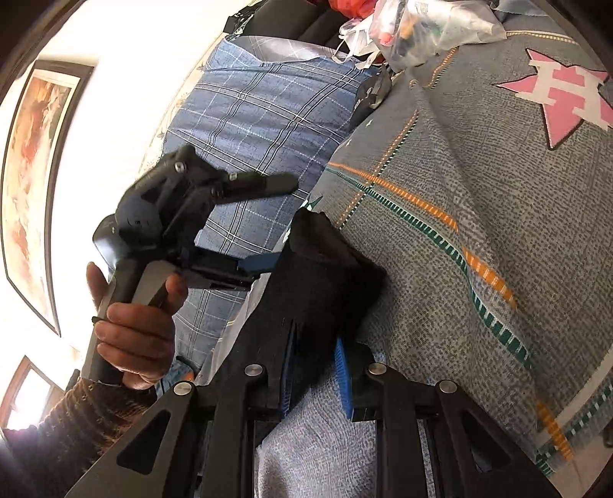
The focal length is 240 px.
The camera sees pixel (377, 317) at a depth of 11 centimetres.
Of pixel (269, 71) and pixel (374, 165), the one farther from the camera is pixel (269, 71).
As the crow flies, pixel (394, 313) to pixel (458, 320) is 3 centimetres.
